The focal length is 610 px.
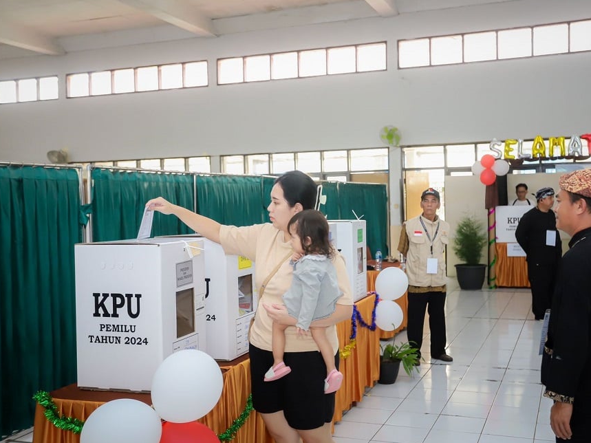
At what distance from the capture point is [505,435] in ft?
12.9

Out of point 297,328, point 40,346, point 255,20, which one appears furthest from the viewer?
point 255,20

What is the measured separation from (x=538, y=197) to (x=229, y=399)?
577cm

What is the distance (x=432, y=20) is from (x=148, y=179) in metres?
8.78

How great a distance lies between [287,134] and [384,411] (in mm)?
9034

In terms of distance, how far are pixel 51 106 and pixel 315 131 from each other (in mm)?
6772

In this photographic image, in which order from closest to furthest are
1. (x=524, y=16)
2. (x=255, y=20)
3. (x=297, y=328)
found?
(x=297, y=328) < (x=524, y=16) < (x=255, y=20)

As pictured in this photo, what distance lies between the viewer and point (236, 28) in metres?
13.2

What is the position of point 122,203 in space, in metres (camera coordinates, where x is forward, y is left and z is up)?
(4.28, 1.21, 0.13)

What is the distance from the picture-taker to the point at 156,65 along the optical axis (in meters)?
13.9

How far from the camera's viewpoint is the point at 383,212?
10.1m

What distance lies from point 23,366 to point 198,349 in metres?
1.85

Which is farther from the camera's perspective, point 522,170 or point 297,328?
point 522,170

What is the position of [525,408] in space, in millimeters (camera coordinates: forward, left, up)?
(4458, -1709, -1389)

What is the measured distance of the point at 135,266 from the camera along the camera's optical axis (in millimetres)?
2358

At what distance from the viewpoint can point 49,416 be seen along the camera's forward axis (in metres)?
2.28

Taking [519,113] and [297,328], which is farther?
[519,113]

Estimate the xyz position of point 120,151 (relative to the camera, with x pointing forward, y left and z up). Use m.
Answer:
(14.29, 4.07, 1.63)

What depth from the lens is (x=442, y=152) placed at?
39.9ft

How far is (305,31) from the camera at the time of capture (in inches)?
495

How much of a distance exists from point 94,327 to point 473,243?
9392 mm

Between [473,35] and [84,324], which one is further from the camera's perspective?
[473,35]

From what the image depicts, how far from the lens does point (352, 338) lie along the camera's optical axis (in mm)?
4311
